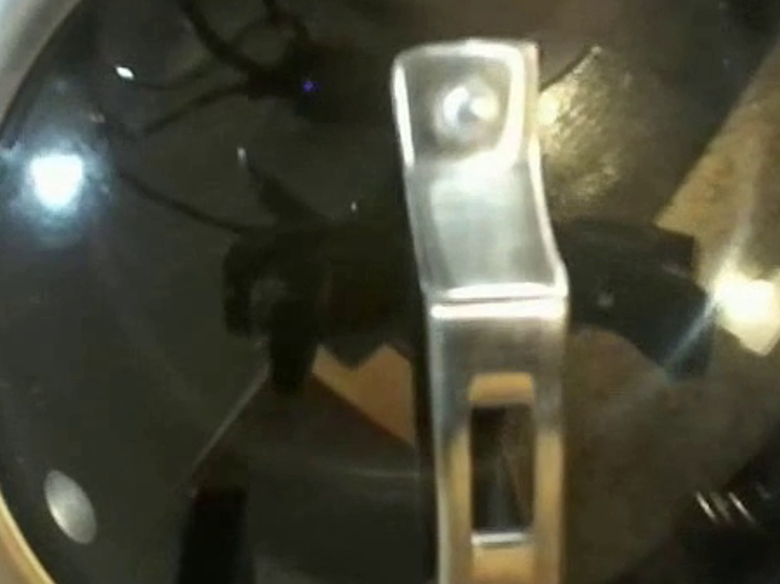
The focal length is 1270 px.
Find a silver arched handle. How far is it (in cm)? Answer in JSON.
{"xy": [489, 312], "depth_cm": 16.3}
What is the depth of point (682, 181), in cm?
21.2
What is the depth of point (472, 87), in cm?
17.7
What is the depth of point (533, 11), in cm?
19.2
